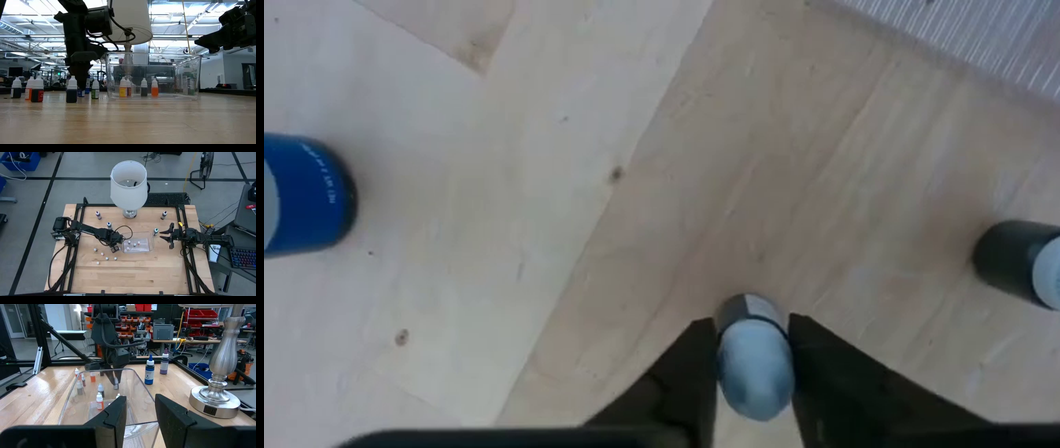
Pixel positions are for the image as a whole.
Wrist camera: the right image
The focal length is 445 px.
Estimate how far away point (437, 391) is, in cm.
13.9
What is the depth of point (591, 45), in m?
0.119
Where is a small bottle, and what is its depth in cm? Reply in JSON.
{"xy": [753, 369], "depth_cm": 8.7}
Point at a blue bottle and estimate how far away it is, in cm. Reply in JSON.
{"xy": [302, 194], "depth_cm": 11.3}
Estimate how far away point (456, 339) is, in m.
0.136
